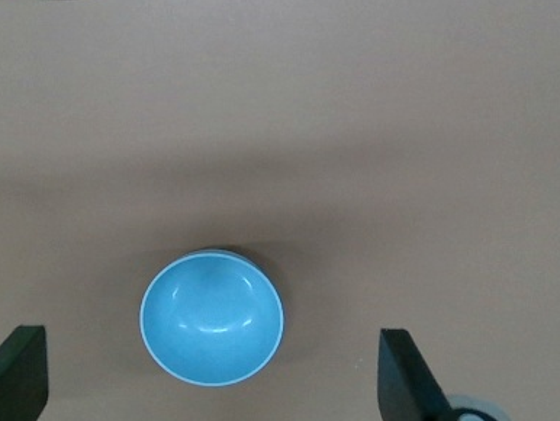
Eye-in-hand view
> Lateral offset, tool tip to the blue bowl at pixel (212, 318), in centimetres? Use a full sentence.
Compared with the fingertips, the blue bowl at pixel (212, 318) sits off to the side by 3 cm left.
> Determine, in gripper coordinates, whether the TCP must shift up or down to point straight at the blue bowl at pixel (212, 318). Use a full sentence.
In the tool frame, the vertical direction toward the blue bowl at pixel (212, 318) is down.
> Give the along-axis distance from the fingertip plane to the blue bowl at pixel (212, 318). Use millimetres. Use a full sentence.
The approach-axis offset between the TCP and the blue bowl at pixel (212, 318) is 393 mm.
